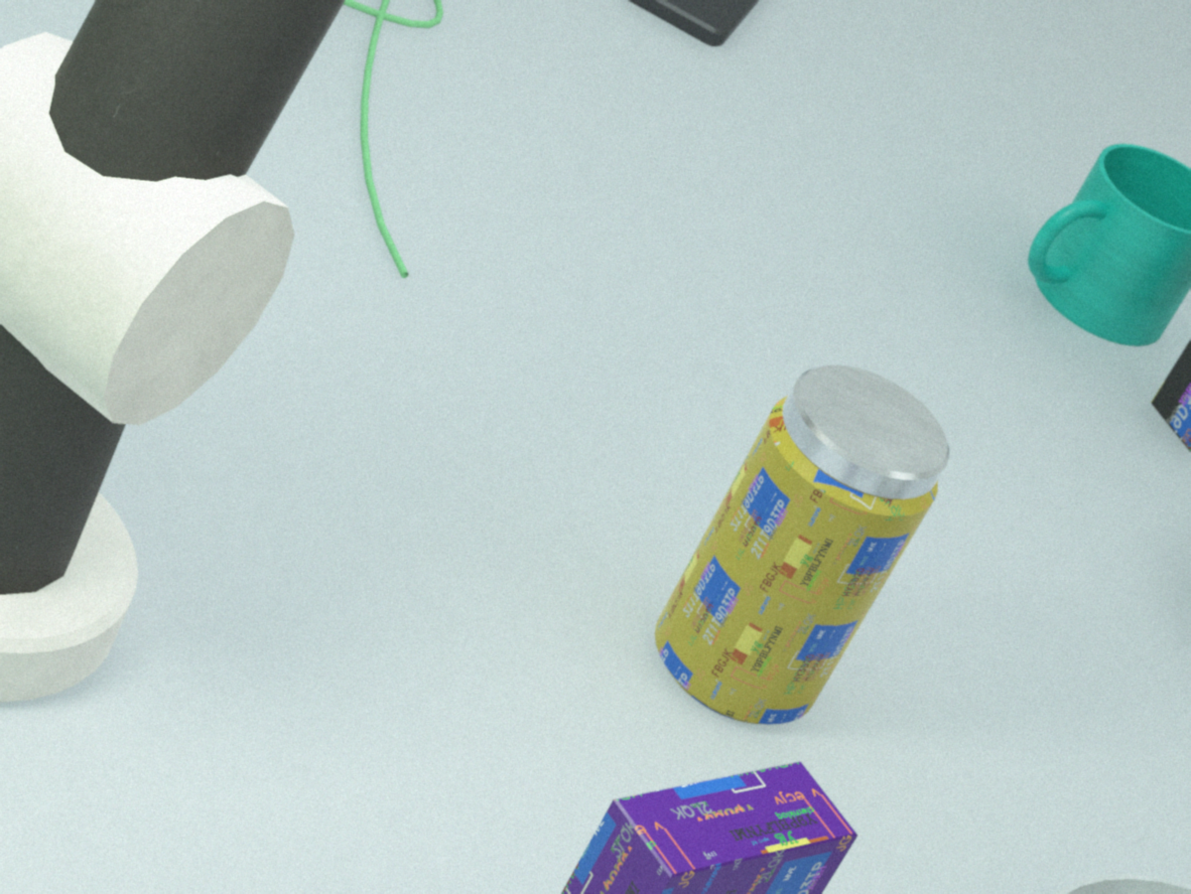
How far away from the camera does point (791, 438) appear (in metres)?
1.45

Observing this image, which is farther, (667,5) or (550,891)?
(667,5)

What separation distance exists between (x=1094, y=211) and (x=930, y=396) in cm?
16.5

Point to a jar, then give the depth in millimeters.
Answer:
(802, 544), 1452 millimeters

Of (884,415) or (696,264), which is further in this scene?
(696,264)

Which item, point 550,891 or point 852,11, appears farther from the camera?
point 852,11

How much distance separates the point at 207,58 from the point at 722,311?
1.989 ft

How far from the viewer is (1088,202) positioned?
187.6cm

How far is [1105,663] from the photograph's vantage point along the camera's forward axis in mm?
1667

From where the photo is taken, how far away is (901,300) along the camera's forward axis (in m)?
1.86

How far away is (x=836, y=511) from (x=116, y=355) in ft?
1.17

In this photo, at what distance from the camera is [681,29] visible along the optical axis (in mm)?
2001

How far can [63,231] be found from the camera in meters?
1.22

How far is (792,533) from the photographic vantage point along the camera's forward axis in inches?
57.15

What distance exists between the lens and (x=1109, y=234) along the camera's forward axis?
1.89 meters

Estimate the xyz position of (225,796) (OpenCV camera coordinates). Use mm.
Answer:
(-147, 139, 1350)

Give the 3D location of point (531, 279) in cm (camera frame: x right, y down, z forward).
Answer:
(-3.3, -8.5, 173.0)

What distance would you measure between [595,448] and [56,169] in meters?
0.46
